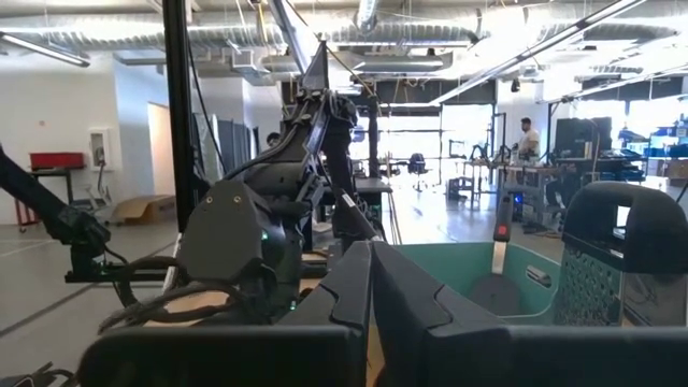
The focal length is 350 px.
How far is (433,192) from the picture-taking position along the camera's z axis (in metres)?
5.108

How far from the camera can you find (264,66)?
5022 mm

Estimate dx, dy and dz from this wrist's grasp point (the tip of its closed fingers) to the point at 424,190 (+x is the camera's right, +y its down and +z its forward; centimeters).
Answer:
(119.8, -7.8, 498.6)

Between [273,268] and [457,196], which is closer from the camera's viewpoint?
[273,268]

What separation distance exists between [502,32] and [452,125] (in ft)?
4.905

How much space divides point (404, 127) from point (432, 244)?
15.688ft

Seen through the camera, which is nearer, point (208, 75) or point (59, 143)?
point (59, 143)

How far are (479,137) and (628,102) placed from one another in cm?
208.2

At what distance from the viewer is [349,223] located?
72.4 centimetres

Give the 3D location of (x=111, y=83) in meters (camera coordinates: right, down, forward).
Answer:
(-3.034, -1.471, 4.544)

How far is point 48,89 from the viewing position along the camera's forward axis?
437.0 centimetres

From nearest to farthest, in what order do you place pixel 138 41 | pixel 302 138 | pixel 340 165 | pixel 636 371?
pixel 636 371
pixel 302 138
pixel 340 165
pixel 138 41

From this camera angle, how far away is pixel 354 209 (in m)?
0.695

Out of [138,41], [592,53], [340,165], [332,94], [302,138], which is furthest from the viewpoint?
[592,53]

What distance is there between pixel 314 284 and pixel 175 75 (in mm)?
510

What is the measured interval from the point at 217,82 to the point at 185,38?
5.045m

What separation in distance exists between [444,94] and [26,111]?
5.594 m

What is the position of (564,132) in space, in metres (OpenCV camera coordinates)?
(2.468, -0.685, 3.809)

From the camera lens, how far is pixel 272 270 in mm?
283

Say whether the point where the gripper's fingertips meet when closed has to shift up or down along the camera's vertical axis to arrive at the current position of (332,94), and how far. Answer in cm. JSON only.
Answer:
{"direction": "up", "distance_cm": 16.0}

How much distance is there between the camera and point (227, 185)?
286 millimetres

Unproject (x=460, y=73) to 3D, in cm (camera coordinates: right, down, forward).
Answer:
(176.6, -179.6, 513.4)

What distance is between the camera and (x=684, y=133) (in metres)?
4.615

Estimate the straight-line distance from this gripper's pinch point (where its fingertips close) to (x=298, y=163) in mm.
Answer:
267

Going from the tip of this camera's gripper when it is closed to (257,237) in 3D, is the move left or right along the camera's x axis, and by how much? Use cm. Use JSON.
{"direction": "left", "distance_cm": 7.3}

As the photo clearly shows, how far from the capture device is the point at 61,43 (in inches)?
156.10

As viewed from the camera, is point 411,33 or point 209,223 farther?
point 411,33
